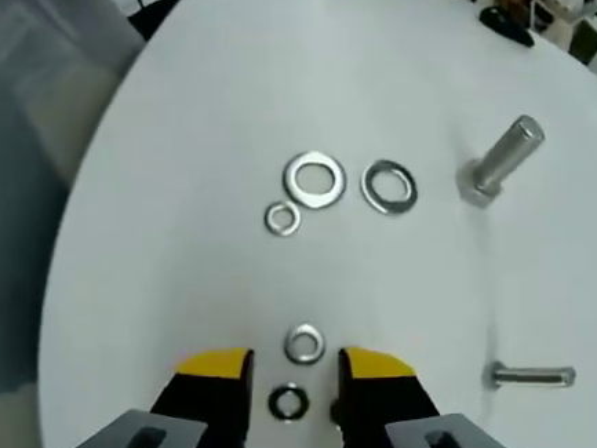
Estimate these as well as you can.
the small washer at pixel (288, 403) range from camera - 0.118 m
the surface at (321, 306) distance from lens - 0.137 m
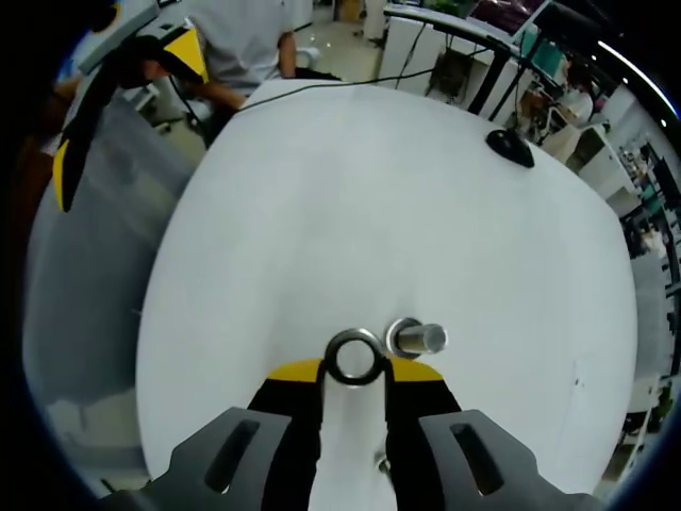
the large bolt at pixel (417, 339) range from camera - 0.127 m
the large washer at pixel (353, 357) distance from lens - 0.175 m
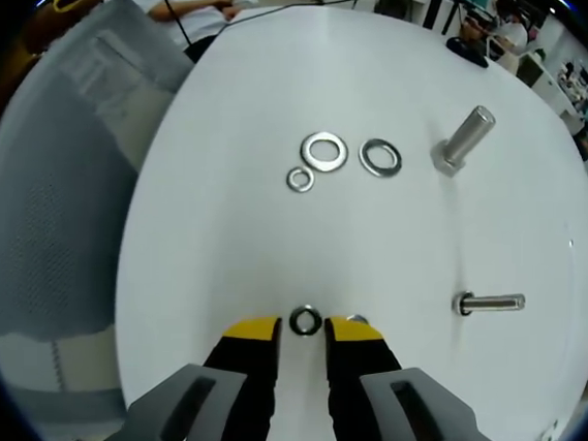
the surface at (198, 93) range from camera - 0.191 m
the surface at (296, 201) distance from lens - 0.146 m
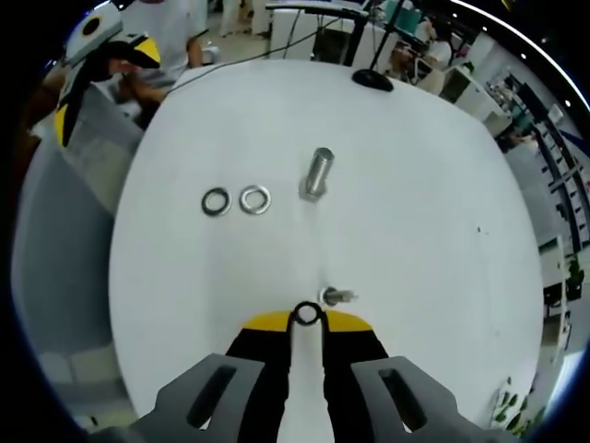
the large bolt at pixel (318, 172) range from camera - 0.177 m
the small bolt at pixel (336, 295) distance from lens - 0.143 m
